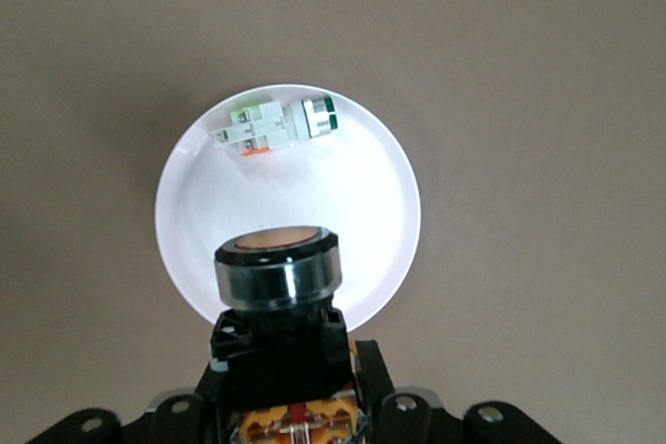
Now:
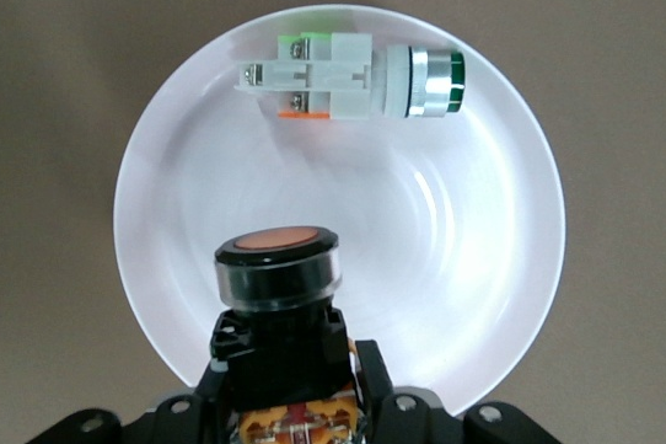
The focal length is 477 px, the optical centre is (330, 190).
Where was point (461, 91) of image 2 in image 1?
[334, 116]
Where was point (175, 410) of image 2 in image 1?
on the gripper
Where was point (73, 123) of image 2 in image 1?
[116, 192]
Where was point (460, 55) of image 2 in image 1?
[329, 98]
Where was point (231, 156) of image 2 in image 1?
[218, 187]
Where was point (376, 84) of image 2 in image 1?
[289, 125]
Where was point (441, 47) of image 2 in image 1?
[319, 96]
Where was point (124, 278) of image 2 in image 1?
[171, 274]
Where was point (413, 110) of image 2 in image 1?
[313, 133]
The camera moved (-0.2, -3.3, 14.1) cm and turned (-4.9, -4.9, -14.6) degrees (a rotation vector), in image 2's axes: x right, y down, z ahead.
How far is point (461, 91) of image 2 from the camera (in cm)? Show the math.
In image 1: (334, 116)
Lens distortion: small
Without the rotation = (334, 116) rotated by (4.9, 4.9, 14.6) degrees = (399, 82)
Disparity in x = 399 - 461 = -62 px
Pixels from centre = 399 - 330 = 69 px
Depth = (focal length × move right - pixels from centre × move ahead) / disparity = (477 × (-0.2) - 69 × 14.1) / (-62) = (-95.4 - 972.9) / (-62) = -1068.3 / (-62) = 17.2 cm
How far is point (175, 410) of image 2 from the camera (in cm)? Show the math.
In image 1: it moves with the camera, so can't triangulate
Depth ≈ 11.4 cm
